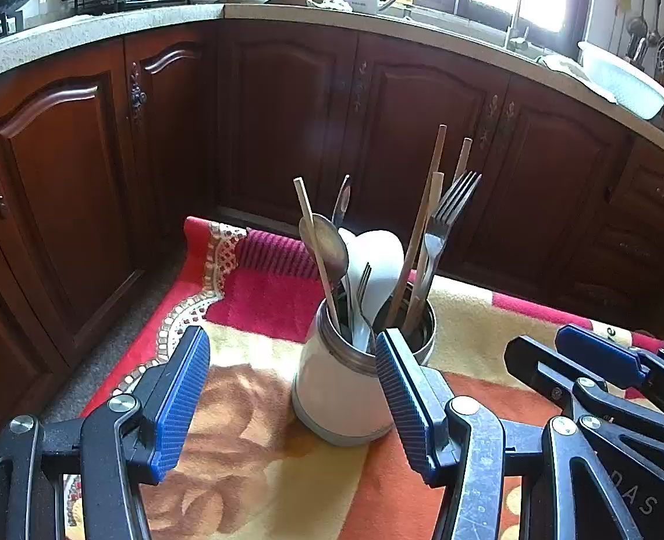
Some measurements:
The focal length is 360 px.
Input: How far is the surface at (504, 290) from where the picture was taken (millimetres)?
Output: 1138 millimetres.
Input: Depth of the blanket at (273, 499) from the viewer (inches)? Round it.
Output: 10 inches.
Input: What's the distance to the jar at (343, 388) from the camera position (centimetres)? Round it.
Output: 24 centimetres.
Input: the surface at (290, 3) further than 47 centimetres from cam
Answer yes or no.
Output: Yes.
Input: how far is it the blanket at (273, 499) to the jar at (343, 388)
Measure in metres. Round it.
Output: 0.11 metres.
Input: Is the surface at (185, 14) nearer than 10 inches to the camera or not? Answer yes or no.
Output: No.
